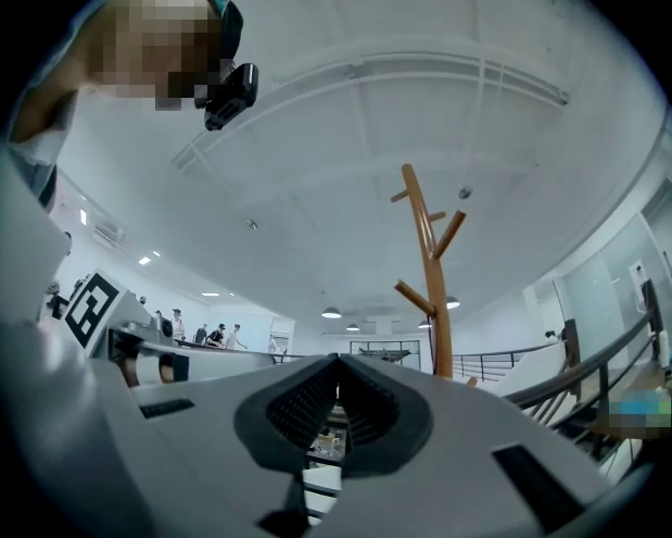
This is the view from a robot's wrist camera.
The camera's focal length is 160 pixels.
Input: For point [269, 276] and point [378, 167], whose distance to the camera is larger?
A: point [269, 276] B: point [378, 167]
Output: A
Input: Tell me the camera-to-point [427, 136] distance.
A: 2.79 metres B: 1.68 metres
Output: B
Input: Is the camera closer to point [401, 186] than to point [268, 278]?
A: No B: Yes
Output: B
